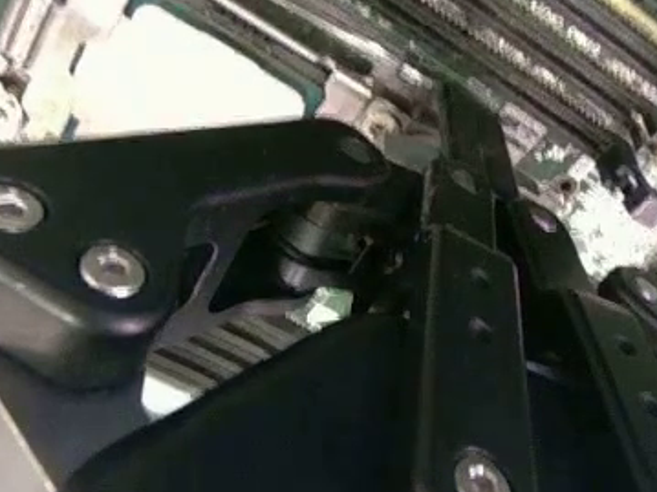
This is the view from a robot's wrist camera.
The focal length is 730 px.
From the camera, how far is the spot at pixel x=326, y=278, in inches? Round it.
Approx. 4 in.
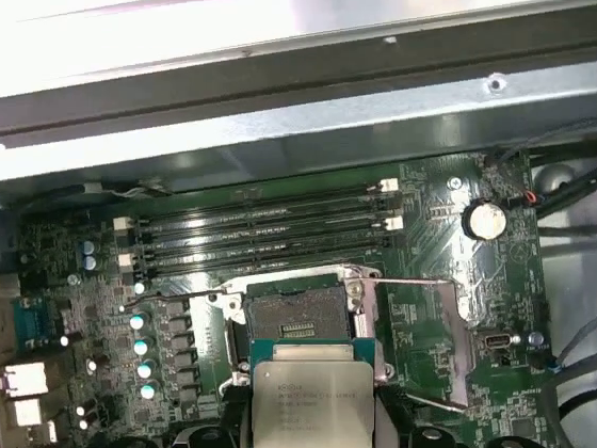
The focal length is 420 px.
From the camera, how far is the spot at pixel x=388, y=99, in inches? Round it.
Approx. 4 in.
